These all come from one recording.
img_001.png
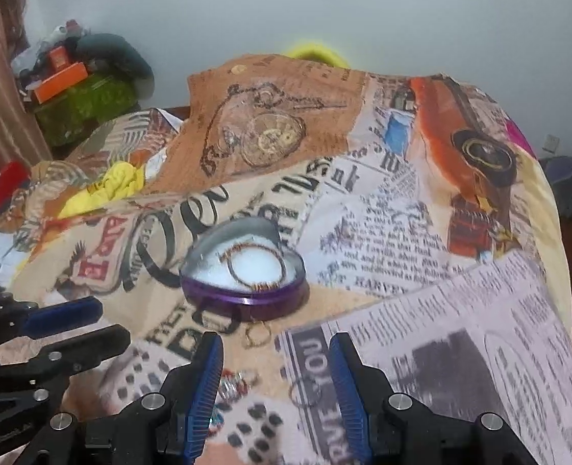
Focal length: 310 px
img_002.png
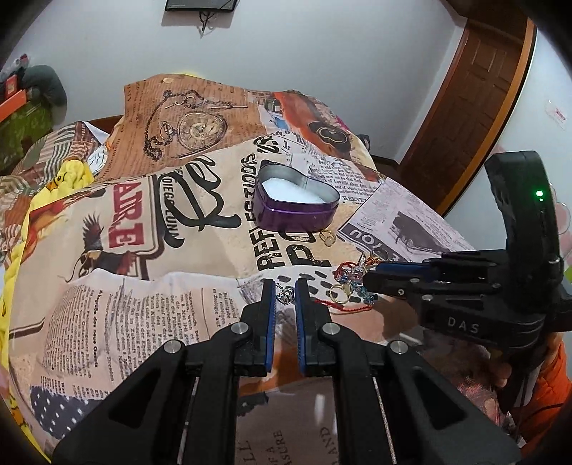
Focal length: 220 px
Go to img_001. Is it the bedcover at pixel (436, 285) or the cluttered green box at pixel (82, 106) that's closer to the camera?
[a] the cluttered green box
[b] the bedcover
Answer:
b
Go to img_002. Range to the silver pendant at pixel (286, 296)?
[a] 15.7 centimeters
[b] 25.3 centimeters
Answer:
a
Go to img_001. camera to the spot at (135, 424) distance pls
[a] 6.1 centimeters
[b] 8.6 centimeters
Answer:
a
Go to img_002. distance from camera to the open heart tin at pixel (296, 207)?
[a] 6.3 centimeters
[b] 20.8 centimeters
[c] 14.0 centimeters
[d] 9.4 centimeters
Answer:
b
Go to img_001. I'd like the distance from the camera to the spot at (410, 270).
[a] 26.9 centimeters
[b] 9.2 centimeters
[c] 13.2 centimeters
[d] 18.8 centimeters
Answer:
a
